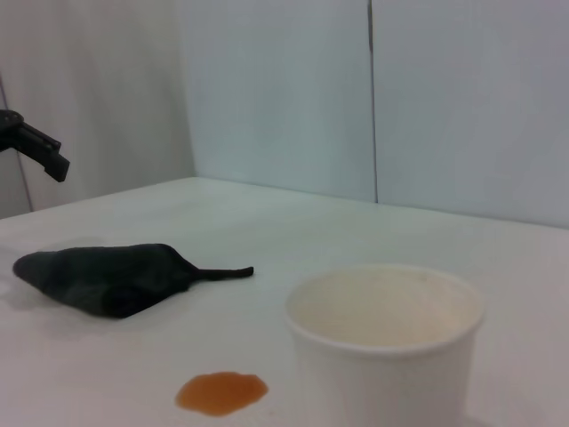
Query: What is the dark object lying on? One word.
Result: Table
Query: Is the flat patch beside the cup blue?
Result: No, the flat patch beside the cup is orange-brown.
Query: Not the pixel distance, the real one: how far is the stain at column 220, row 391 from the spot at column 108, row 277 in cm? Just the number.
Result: 16.4
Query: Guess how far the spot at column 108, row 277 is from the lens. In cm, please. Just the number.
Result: 41.2
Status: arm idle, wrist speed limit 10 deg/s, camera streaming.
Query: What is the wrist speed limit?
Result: 10 deg/s
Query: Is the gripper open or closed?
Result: Can't tell from this view
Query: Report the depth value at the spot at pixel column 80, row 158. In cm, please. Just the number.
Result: 133.7
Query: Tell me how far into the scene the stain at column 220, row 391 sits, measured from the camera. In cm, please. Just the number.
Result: 29.2
